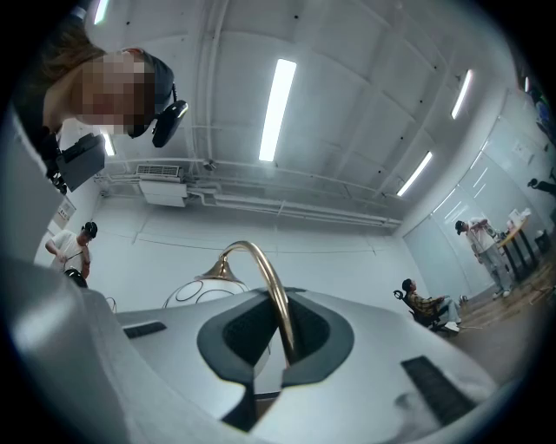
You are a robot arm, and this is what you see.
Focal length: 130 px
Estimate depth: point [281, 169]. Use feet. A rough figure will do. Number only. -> 6
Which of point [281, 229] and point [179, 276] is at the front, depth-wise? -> point [179, 276]
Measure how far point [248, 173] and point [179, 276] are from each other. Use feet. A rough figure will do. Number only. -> 7
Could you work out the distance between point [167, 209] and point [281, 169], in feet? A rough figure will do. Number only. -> 8
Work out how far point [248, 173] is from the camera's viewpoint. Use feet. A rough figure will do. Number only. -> 9
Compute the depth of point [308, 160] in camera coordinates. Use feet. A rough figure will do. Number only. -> 9
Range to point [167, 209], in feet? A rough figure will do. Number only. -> 7
